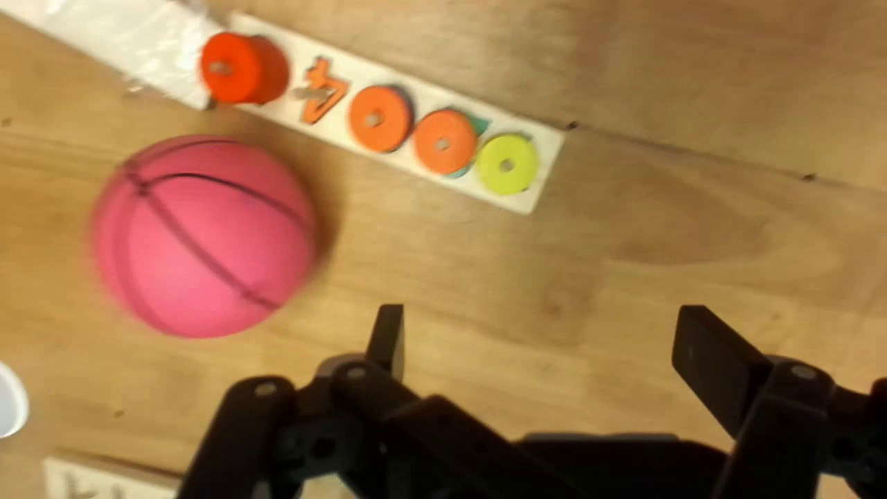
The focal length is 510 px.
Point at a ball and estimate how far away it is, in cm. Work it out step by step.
Pixel: (204, 227)
Opposite edges: (125, 307), (278, 162)
Apparent size = √((278 - 125)² + (307 - 162)²) = 211 px
Physical size ≈ 11.9 cm
Depth = focal length · physical size / apparent size = 510 · 11.9 / 211 = 28.8 cm
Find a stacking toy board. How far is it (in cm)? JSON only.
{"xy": [380, 113], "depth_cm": 29.4}
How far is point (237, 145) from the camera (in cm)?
29.8
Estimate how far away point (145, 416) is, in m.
0.437
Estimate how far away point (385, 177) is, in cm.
34.1
